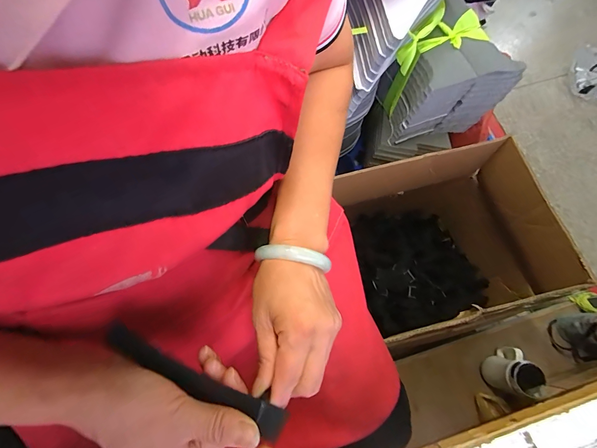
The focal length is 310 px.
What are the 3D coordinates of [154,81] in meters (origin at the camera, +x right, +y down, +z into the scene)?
(-0.073, -0.072, 0.157)

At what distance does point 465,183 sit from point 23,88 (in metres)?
0.984

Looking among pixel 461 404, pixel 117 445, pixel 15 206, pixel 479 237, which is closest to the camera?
pixel 15 206

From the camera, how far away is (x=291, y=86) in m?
0.200

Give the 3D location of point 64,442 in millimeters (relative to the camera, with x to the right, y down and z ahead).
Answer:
(-258, 240, 342)

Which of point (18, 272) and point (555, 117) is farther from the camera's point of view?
point (555, 117)

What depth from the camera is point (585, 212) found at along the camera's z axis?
1.170m

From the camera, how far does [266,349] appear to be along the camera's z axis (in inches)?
9.67

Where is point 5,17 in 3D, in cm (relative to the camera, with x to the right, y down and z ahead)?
(-11.2, -7.9, 11.9)

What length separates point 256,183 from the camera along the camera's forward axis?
243 mm

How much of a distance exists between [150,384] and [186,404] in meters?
0.028

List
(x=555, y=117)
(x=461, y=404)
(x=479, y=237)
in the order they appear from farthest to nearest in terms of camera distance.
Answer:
(x=555, y=117) → (x=479, y=237) → (x=461, y=404)

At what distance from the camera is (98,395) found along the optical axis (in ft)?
0.638

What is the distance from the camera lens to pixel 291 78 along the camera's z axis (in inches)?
7.71

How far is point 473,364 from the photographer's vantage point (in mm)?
854

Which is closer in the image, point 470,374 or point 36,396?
point 36,396

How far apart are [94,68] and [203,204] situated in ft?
0.314

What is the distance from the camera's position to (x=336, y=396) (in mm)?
368

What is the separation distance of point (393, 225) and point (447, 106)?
36.5 centimetres

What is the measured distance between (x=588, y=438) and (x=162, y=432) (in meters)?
0.370

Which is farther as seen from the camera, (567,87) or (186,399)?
(567,87)

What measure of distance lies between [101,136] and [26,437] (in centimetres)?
38.2

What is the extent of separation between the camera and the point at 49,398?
195mm
